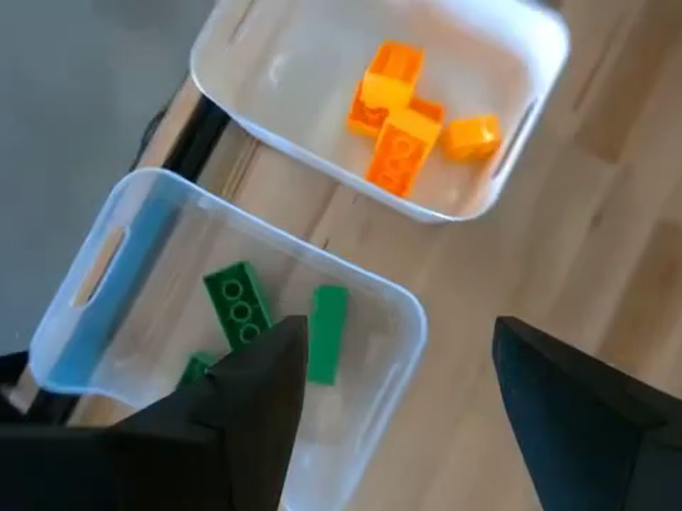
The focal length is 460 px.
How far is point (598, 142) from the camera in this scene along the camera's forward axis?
33.7 cm

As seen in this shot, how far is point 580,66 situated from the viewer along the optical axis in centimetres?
34.3

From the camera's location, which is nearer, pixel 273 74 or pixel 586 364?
pixel 586 364

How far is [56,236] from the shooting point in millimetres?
1230

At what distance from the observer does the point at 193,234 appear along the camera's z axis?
344mm

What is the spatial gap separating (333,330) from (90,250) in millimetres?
151

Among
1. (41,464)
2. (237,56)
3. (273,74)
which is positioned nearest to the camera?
(41,464)

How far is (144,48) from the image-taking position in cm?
125.9

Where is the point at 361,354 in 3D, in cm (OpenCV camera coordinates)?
(1.5, 7.1, 33.2)

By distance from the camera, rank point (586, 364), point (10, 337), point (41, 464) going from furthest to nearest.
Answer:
1. point (10, 337)
2. point (586, 364)
3. point (41, 464)

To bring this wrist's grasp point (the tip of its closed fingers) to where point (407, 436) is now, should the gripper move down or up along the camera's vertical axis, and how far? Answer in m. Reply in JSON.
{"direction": "down", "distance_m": 0.110}

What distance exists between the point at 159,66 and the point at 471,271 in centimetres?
120.3

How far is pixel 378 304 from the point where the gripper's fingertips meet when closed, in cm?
22.7

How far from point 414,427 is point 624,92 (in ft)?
0.979

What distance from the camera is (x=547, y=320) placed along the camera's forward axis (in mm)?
328

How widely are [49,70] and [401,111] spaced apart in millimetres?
1330

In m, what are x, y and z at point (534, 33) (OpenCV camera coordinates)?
(0.120, -0.137, 0.277)

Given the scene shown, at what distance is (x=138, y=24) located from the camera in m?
1.264

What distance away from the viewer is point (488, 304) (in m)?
0.331

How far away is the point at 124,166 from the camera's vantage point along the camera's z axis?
1.237m

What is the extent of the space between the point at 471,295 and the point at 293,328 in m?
0.259

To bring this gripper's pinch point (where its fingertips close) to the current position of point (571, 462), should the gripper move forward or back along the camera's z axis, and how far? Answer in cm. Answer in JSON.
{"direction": "back", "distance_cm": 3.5}

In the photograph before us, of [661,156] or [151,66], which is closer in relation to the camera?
[661,156]

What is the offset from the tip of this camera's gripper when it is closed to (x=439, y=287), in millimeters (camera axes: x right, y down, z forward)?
(56, 3, 226)

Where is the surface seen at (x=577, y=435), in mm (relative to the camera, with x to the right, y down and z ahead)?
(39, 29, 72)

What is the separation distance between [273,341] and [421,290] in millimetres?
256

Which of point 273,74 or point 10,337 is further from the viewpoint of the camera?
point 10,337
